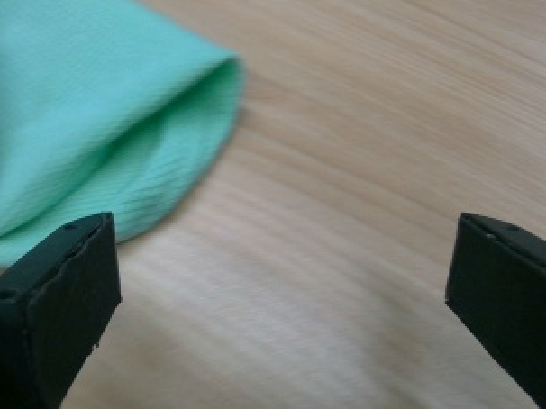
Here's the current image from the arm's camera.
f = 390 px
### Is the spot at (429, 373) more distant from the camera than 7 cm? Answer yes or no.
yes

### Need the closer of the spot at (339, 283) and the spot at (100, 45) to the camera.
The spot at (339, 283) is in front.

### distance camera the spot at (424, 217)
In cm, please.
13.3 cm or so.

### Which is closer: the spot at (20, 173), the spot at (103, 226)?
the spot at (103, 226)

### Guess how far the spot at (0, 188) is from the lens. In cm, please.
The spot at (0, 188) sits about 12.6 cm away.

